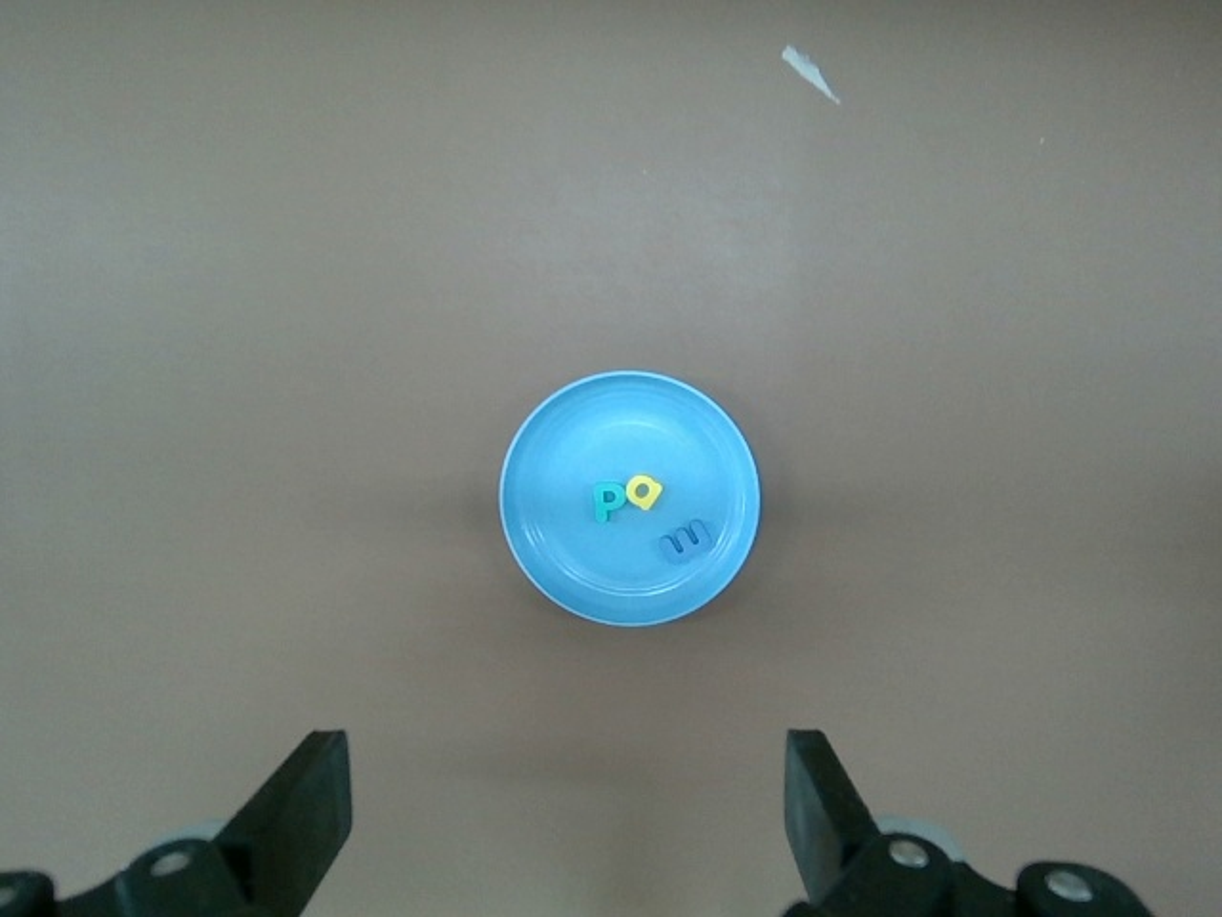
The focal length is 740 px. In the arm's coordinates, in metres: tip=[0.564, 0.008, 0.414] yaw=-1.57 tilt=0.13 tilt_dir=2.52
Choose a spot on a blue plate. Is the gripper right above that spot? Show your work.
Blue plate: pixel (631, 478)
Where the gripper would land: (644, 444)
Error right in the picture ≈ -0.010 m
Error up in the picture ≈ -0.027 m
Picture right, in the arm's axes = (cos(yaw), sin(yaw)) = (cos(-1.57), sin(-1.57)) = (0.001, -1.000)
Picture up, in the arm's axes = (-sin(yaw), cos(yaw)) = (1.000, 0.001)
Move = error right × picture right + error up × picture up = -0.010 × (0.001, -1.000) + (-0.027) × (1.000, 0.001) = (-0.027, 0.010) m
Target = tip + move = (0.564, 0.008) + (-0.027, 0.010) = (0.537, 0.018) m
Length of the move = √((-0.027)² + 0.010²) = 0.029 m
Lined up (within 0.02 m)? 0.029 ≥ 0.02, so no
